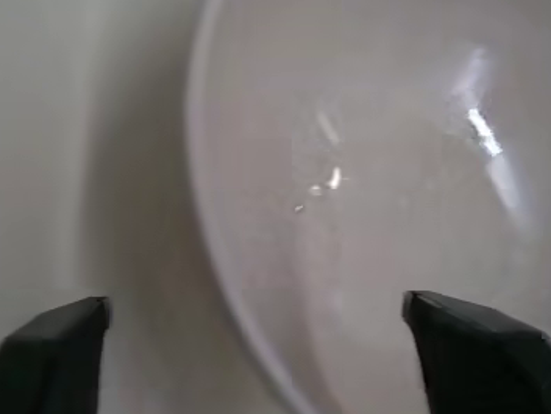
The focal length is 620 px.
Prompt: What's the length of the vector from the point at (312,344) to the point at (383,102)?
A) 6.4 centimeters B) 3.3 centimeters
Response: A

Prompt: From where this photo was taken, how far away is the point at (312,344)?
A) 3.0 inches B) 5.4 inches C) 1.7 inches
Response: B

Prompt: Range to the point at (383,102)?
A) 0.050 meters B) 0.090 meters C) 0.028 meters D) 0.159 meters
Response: D

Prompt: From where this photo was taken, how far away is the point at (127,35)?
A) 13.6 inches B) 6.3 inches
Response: B

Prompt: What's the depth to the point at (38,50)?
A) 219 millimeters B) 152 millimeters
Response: B

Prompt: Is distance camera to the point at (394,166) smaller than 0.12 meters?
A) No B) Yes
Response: A

